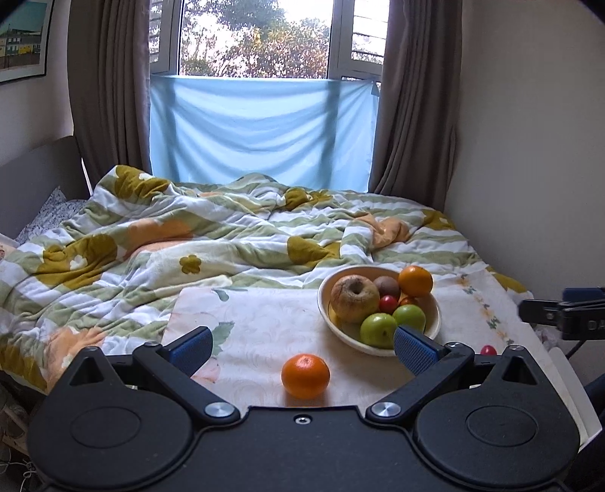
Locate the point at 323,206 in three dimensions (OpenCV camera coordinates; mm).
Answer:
(84, -243, 1180)

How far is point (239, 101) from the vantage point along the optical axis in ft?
4.281

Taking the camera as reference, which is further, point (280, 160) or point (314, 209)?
point (280, 160)

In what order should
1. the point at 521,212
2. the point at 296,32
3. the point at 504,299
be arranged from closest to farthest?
the point at 504,299 < the point at 521,212 < the point at 296,32

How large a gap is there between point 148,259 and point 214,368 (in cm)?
56.1

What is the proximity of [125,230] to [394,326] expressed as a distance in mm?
870

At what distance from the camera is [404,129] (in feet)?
4.177

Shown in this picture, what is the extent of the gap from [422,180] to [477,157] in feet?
1.288

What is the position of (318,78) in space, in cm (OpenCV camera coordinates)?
(8.5, -100.7, 129.5)

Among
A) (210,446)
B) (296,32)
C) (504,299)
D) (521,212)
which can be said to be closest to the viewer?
(210,446)

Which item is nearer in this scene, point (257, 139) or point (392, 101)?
point (392, 101)

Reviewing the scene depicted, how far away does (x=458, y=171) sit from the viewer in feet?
4.143

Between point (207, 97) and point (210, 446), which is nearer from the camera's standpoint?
point (210, 446)

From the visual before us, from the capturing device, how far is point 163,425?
0.168 feet

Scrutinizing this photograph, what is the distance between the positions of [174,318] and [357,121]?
1451 mm

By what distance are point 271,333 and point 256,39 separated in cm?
150.8

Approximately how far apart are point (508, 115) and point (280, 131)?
116.1cm

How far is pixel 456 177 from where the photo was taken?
128.5cm

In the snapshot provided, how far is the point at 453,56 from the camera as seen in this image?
1.013 meters

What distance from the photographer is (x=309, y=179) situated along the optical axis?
1.584 metres

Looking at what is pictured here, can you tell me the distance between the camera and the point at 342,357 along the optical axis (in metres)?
0.366

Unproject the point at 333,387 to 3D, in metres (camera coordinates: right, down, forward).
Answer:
(0.038, 0.152, 0.324)

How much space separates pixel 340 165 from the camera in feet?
5.146
